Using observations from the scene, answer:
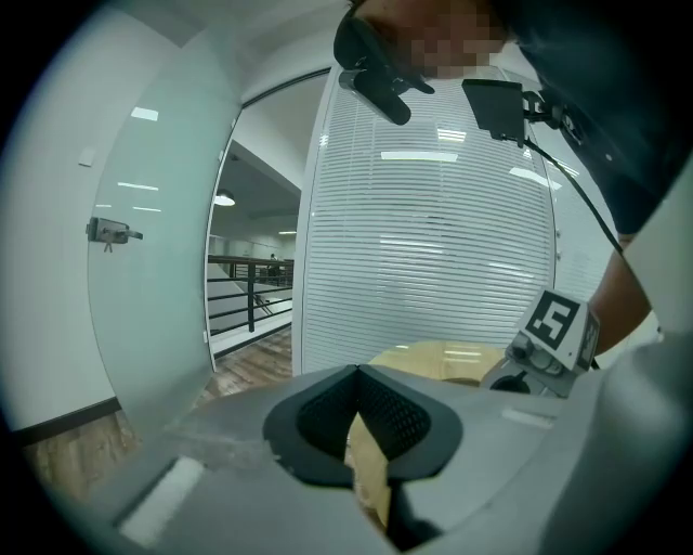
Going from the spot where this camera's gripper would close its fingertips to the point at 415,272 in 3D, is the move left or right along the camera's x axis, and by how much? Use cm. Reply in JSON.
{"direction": "right", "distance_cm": 23.6}

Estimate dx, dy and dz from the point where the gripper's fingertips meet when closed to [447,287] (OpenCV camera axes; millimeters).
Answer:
(356, -25, 443)

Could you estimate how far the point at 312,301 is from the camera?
0.693 m

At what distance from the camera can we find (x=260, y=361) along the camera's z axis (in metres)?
1.314

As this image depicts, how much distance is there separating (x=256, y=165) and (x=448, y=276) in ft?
8.357

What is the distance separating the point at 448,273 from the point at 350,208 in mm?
457

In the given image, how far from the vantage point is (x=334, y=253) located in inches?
25.80

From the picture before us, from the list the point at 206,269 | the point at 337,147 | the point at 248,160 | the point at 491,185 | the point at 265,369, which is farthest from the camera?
the point at 248,160

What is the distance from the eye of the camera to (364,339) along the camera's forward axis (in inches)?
25.53

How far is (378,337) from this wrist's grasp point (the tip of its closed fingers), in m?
0.562

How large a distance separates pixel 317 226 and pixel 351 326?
17.56 inches

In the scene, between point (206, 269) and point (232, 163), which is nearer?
point (206, 269)

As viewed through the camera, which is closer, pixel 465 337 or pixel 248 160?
pixel 465 337

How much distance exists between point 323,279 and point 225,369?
1269 millimetres

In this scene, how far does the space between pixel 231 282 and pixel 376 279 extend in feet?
5.687

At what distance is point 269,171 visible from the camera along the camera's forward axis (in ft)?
6.530

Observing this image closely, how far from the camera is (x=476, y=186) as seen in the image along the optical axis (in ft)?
1.601

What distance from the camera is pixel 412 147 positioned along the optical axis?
1.772 feet

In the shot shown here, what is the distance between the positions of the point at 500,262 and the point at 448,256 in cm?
21.7

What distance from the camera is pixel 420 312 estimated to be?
0.585 meters

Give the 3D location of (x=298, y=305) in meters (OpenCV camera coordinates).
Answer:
(-0.229, 0.112, 0.704)

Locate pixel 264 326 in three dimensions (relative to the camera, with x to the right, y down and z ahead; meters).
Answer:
(-1.138, 0.626, 1.999)

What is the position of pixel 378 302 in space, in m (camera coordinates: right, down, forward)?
(0.112, 0.089, 0.624)

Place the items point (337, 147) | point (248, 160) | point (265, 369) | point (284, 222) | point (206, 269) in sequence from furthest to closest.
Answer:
point (284, 222) → point (248, 160) → point (265, 369) → point (206, 269) → point (337, 147)

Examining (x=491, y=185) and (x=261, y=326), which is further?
(x=261, y=326)

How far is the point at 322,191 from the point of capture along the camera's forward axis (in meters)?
0.649

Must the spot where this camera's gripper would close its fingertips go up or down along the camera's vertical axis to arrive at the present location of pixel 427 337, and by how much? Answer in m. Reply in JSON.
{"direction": "down", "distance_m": 0.171}
